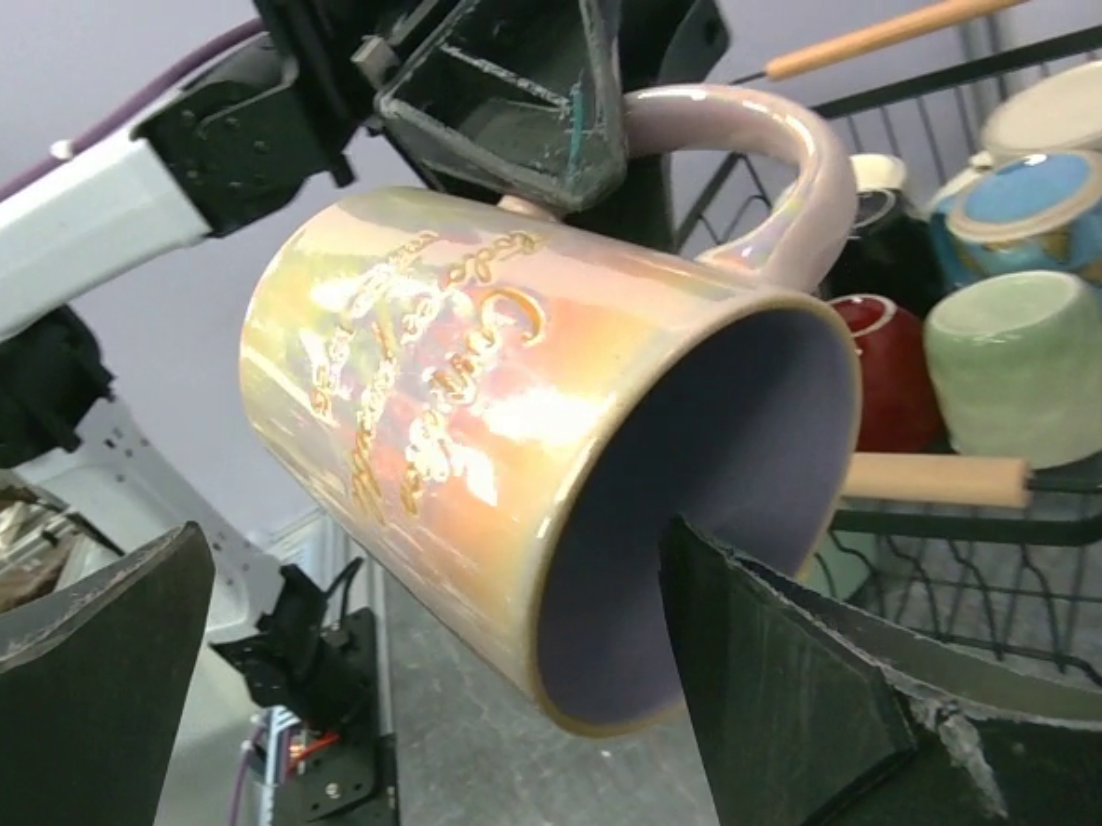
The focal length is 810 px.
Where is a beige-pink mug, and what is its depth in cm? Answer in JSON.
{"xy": [529, 386], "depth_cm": 12.5}
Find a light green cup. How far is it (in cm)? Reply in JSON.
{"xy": [1022, 361], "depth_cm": 43.1}
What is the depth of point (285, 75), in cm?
30.8
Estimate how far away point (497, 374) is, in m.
0.13
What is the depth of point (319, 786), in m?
0.63
